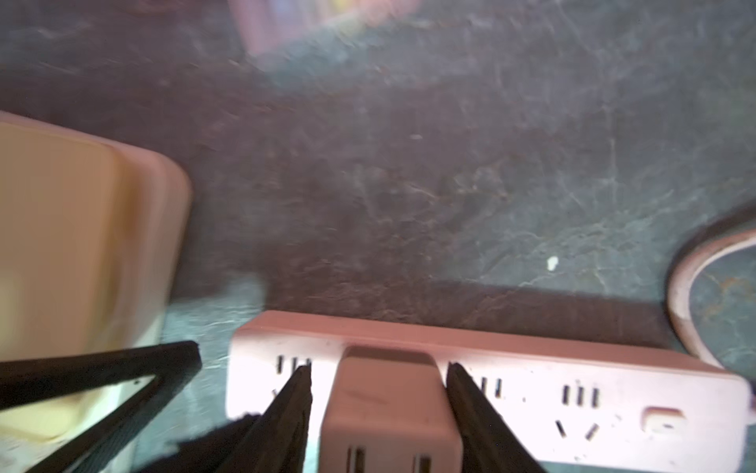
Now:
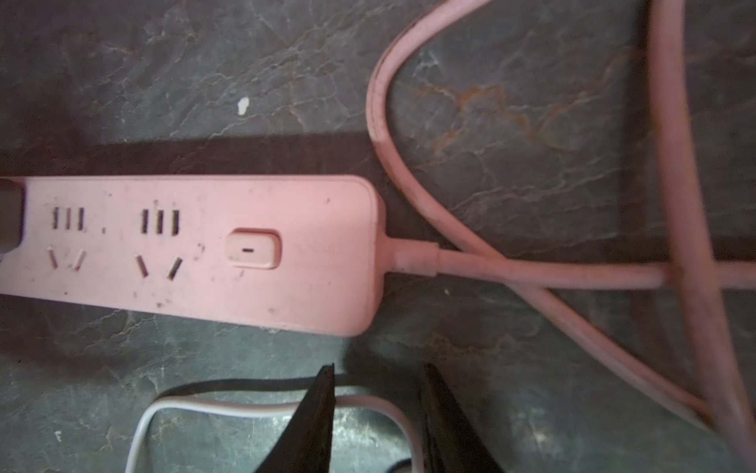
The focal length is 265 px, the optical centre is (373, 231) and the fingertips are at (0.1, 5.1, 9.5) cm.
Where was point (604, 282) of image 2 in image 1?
out of view
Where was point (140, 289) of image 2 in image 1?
[559, 446]
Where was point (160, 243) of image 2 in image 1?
[580, 412]
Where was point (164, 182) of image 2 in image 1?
[585, 366]
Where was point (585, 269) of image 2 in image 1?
out of view
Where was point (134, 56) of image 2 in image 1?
[442, 202]
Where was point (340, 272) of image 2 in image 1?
[724, 438]
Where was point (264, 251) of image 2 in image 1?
[680, 427]
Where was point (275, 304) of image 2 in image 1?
[674, 459]
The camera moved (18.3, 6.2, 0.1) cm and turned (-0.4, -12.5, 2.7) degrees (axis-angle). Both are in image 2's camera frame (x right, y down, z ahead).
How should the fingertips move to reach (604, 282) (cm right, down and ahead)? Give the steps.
Match in image 1: out of view, so can't triangulate
Depth: about 7.8 cm
Right of the camera = (x - centre x) * depth / focal length = (604 - 373) * 7.8 / 265 = 6.8 cm
Down from the camera = (y - centre y) * depth / focal length = (282 - 231) * 7.8 / 265 = 1.5 cm
From the fingertips = (right, down, depth) - fingertips = (6.8, 1.5, 7.8) - (0.1, 5.1, 9.5) = (6.7, -3.6, -1.7) cm
Between the fingers? no
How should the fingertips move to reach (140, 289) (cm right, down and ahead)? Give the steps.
Match in image 1: (559, 446)
Lens distortion: small
Corrected for the turn = (559, 446) rotated by (0.4, 12.5, -2.7) degrees = (674, 477)
Shift in x = 674 - 140 = 534 px
Pixels from centre = 674 - 373 = 301 px
Depth = (focal length * move right - pixels from centre * move ahead) / shift = (265 * 18.3 - 301 * 0.1) / 534 = (4849.5 - 30.1) / 534 = 4819.4 / 534 = 9.0 cm
Right of the camera = (x - centre x) * depth / focal length = (140 - 373) * 9.0 / 265 = -7.9 cm
Down from the camera = (y - centre y) * depth / focal length = (289 - 231) * 9.0 / 265 = 2.0 cm
From the fingertips = (right, down, depth) - fingertips = (-7.9, 2.0, 9.0) - (0.1, 5.1, 9.5) = (-8.0, -3.1, -0.5) cm
Between the fingers? no
